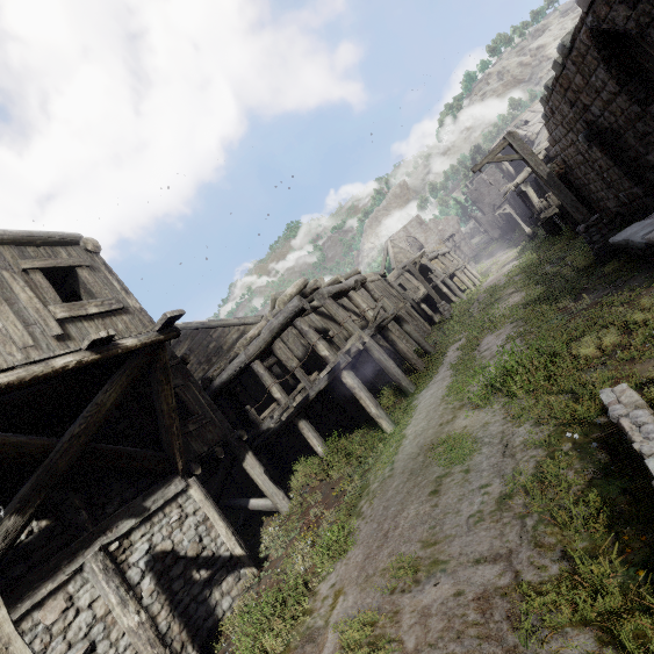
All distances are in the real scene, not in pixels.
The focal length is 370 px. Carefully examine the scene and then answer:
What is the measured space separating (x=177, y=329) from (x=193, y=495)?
3893 millimetres

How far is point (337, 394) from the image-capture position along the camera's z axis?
13.8 meters

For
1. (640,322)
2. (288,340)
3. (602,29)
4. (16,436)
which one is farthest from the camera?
(288,340)

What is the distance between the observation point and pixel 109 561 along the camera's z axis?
6.62 m

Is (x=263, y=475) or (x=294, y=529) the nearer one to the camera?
(x=294, y=529)

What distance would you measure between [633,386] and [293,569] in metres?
6.44

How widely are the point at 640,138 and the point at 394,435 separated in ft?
33.9

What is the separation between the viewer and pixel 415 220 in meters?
51.6

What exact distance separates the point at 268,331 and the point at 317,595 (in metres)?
7.58

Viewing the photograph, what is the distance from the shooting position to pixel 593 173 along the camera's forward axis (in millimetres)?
14211

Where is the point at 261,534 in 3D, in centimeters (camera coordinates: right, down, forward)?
(-184, 581, 1041)

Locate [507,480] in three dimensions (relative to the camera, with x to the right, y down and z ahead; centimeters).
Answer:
(227, 194, 484)

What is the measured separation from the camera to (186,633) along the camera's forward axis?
6.88 metres

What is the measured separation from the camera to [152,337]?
25.1 ft

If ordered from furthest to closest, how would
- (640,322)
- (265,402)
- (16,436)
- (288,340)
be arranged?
1. (265,402)
2. (288,340)
3. (640,322)
4. (16,436)

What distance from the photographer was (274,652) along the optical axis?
5.58m

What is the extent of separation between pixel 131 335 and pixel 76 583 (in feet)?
14.3

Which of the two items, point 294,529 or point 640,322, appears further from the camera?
point 294,529

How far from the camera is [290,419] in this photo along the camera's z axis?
12153 mm

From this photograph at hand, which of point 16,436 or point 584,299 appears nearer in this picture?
point 16,436

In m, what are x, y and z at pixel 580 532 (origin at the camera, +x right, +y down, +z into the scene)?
(2.41, 1.96, 3.68)

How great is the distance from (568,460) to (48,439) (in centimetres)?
778

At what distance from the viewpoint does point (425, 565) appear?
471 centimetres
